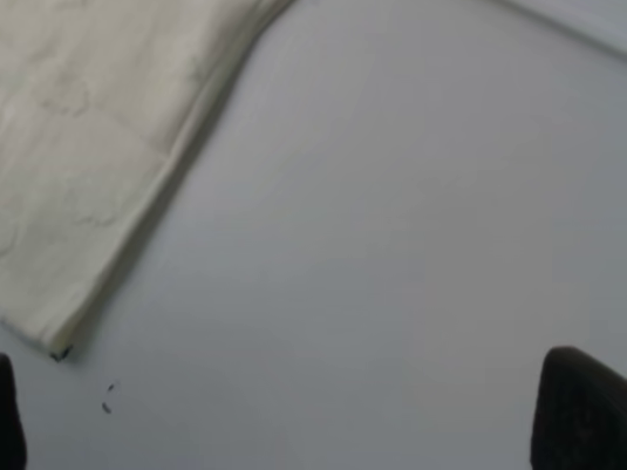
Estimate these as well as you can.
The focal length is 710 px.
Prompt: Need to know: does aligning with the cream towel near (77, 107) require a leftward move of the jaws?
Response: yes

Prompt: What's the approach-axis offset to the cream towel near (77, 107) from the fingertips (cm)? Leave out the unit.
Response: 26.1

